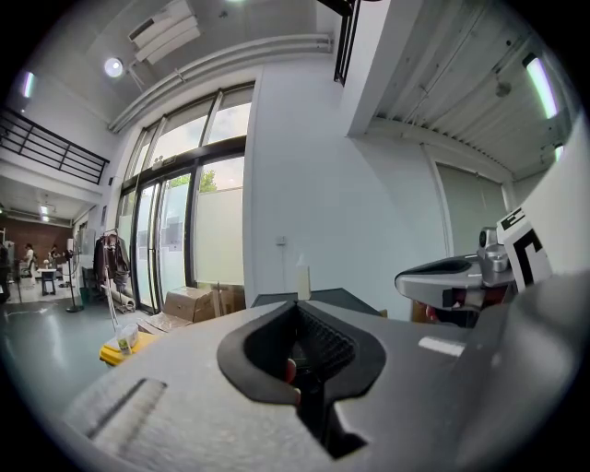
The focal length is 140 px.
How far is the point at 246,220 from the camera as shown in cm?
128.3

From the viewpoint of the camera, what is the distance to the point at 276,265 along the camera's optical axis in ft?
4.093

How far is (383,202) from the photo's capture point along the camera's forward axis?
124.4 centimetres

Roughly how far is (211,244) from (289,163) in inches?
54.21

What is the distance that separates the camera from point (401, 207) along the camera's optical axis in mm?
1227

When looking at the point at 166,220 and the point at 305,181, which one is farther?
the point at 166,220

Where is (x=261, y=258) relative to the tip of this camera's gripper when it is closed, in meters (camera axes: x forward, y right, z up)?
(1.151, -0.312, -0.179)

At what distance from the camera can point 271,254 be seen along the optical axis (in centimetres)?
125.9

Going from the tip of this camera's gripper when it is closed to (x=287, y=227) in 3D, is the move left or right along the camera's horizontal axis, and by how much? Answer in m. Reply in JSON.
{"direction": "left", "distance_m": 0.072}

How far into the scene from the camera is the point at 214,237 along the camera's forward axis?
1665mm

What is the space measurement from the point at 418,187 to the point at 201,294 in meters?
2.674

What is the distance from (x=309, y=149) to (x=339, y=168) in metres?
0.377

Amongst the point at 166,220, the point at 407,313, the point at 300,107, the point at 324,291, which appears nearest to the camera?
the point at 324,291

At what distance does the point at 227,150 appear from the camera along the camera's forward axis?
1684 mm

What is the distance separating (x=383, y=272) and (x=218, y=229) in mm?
1952

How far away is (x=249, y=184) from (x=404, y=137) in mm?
1969

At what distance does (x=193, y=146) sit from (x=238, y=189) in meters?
1.436

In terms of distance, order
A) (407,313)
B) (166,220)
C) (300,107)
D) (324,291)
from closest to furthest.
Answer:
(324,291)
(407,313)
(300,107)
(166,220)

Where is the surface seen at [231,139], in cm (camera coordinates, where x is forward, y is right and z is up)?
(167.6, -89.0, 134.6)

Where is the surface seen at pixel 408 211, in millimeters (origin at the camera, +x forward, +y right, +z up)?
(1218, 1208, 232)

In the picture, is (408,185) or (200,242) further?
(200,242)

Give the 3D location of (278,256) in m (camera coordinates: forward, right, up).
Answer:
(1.254, -0.140, -0.212)

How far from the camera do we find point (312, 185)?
129.9cm

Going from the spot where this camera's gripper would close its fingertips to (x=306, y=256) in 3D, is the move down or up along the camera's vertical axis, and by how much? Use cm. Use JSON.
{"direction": "down", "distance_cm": 15.7}

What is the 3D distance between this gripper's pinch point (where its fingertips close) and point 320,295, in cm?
80.7

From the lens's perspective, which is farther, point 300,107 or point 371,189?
point 300,107

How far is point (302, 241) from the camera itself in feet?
4.120
